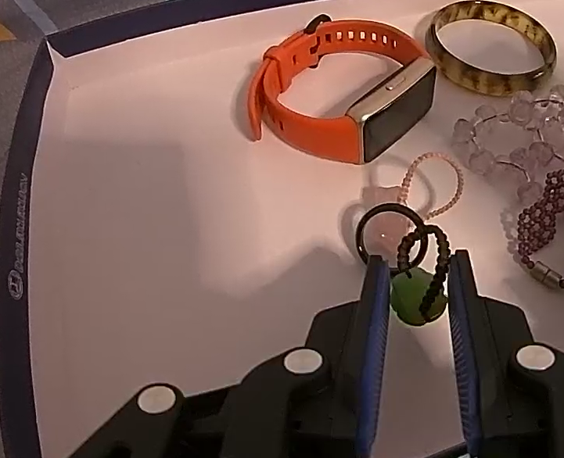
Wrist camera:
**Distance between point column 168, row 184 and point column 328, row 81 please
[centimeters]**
It's about 7.8 cm.

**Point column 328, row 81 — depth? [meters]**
About 0.192 m from the camera.

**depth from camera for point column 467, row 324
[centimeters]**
Its depth is about 8.9 cm.

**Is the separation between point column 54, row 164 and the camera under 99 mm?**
nope

